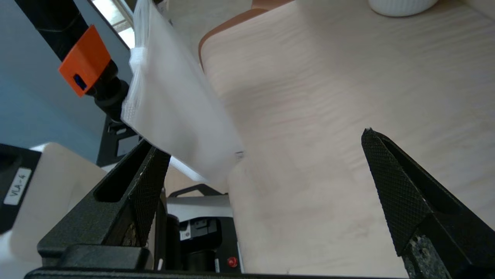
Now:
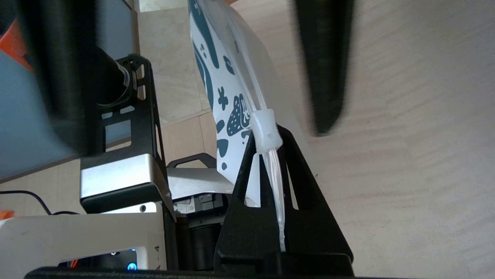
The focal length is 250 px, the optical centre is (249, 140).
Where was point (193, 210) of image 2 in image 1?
[189, 236]
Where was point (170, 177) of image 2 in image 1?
[170, 204]
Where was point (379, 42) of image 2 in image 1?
[295, 46]
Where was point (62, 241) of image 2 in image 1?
[81, 173]
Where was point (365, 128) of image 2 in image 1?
[282, 88]
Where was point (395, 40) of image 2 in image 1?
[304, 43]
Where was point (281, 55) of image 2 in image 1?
[237, 58]
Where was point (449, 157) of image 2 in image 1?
[329, 96]
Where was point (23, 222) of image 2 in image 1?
[62, 148]
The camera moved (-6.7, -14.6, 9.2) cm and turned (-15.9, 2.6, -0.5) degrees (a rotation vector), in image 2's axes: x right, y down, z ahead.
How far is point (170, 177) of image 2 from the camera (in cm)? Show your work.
Same point in image 1: (170, 204)
Lens distortion: small
Without the rotation = (170, 204) rotated by (15.9, -2.6, 0.5) degrees = (160, 133)
Shift in y = 133 - 177 = -44 px
Pixels from centre = 133 - 140 = -7 px
Depth = (focal length × move down - pixels from centre × move ahead) / shift = (250 × (-14.6) - (-7) × 9.2) / (-44) = (-3650 - (-64.4)) / (-44) = -3585.6 / (-44) = 81.5 cm
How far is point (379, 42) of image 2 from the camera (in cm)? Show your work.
Same point in image 1: (295, 46)
Lens distortion: small
Without the rotation = (295, 46) rotated by (15.9, -2.6, 0.5) degrees = (291, -43)
Shift in x = 291 - 379 = -88 px
Pixels from centre = 291 - 249 = 42 px
Depth = (focal length × move right - pixels from centre × move ahead) / shift = (250 × (-6.7) - 42 × 9.2) / (-88) = (-1675 - 386.4) / (-88) = -2061.4 / (-88) = 23.4 cm
